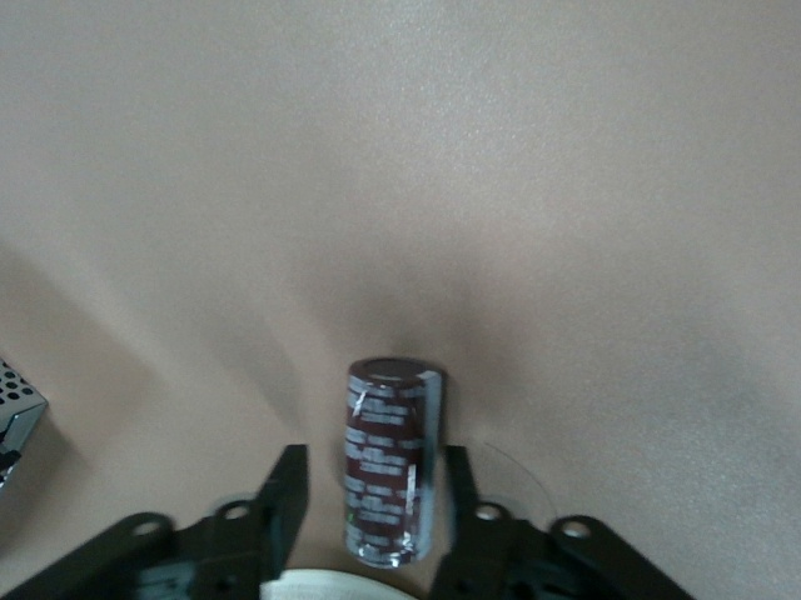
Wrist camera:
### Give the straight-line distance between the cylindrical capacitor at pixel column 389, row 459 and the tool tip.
approx 2.5 cm

